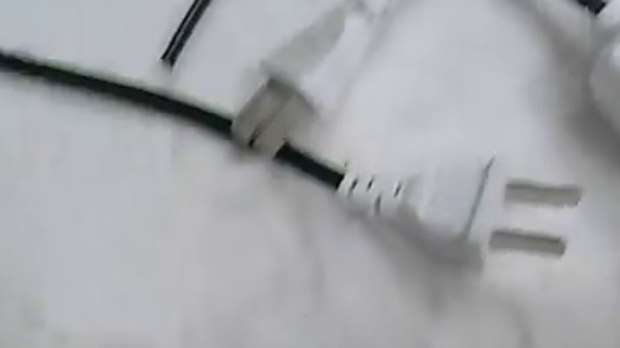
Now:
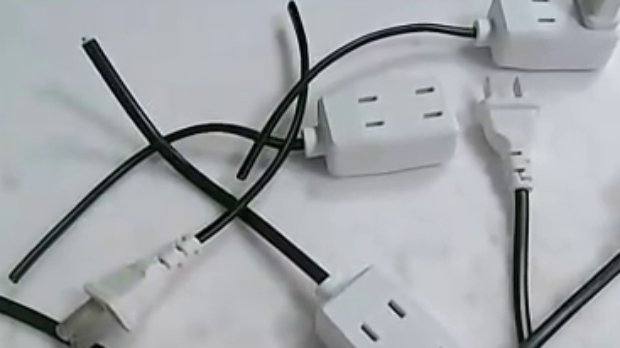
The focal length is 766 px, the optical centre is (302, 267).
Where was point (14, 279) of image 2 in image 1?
[169, 62]
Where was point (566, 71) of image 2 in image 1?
out of view
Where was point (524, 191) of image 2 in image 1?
out of view
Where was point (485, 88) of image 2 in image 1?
out of view
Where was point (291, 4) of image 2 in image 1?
out of view
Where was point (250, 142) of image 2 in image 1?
out of view
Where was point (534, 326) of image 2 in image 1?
out of view
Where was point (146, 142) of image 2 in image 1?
out of view
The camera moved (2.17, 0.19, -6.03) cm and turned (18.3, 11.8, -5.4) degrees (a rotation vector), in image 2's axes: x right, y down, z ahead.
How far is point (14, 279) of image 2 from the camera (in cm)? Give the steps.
Same point in image 1: (169, 62)
Lens distortion: small
Corrected for the turn = (169, 62) rotated by (-18.3, -11.8, 5.4) degrees = (14, 288)
Shift in y = 288 - 279 = 9 px, too small to triangulate
Depth by eye ≈ 23.2 cm
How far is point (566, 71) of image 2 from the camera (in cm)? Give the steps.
Same point in image 1: out of view, so can't triangulate
Depth by eye ≈ 26.5 cm
